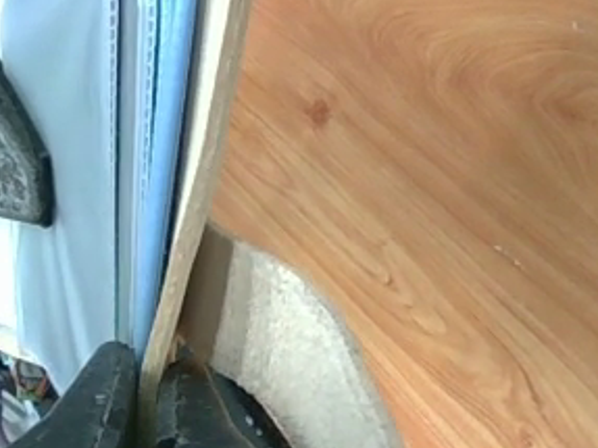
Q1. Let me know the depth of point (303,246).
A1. roughly 16.1 inches

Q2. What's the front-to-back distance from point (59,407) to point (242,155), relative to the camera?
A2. roughly 13.8 inches

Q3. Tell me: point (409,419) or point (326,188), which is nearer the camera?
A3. point (409,419)

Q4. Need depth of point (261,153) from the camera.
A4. roughly 17.7 inches

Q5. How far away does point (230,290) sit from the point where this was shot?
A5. roughly 5.6 inches

